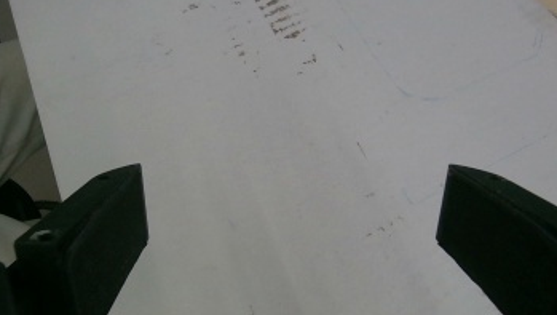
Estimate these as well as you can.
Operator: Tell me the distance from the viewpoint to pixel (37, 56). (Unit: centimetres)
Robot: 30.5 centimetres.
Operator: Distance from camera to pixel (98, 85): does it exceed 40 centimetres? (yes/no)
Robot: No.
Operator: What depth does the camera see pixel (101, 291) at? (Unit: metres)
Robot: 0.070 metres.
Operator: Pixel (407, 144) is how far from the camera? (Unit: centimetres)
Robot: 30.4 centimetres.
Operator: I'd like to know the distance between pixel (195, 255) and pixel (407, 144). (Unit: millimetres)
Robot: 197 millimetres.
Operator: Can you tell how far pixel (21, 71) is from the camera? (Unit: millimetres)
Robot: 445 millimetres.
